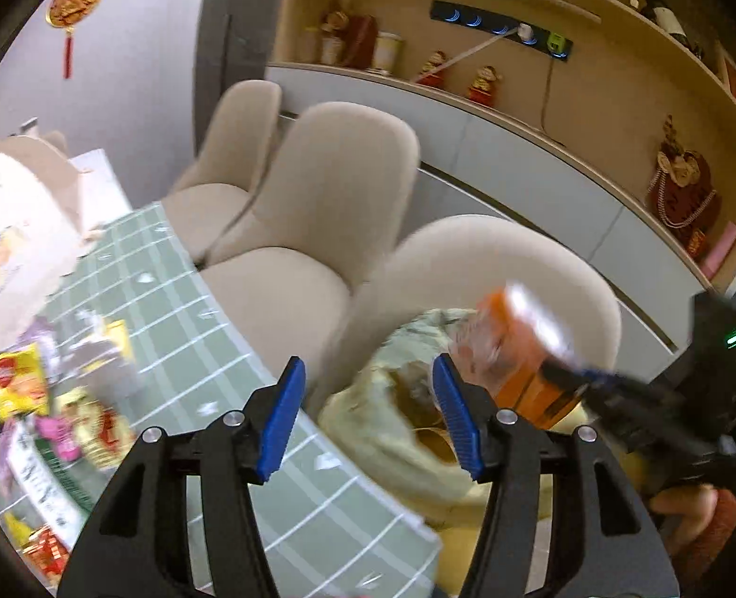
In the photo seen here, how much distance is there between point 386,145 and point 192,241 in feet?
2.17

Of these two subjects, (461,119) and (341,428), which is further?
(461,119)

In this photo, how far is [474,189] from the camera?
26.22 inches

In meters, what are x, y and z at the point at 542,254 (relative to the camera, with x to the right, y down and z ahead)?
(0.205, -0.051, 0.294)

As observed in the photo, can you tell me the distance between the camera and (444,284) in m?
0.31

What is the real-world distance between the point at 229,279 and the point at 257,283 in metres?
0.09

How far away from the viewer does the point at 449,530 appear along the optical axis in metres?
0.17

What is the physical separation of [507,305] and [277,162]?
748 mm

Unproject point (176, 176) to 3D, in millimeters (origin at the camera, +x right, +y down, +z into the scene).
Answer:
(-1295, -822, 1520)

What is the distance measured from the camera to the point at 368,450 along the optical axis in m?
0.20

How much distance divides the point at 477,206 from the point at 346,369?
550 millimetres

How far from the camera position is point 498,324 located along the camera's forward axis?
19.9 centimetres

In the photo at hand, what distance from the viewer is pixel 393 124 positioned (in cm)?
58.0

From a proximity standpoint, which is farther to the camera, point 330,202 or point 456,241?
point 330,202

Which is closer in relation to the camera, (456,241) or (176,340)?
(176,340)

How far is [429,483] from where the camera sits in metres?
0.17

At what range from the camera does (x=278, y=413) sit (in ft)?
0.27
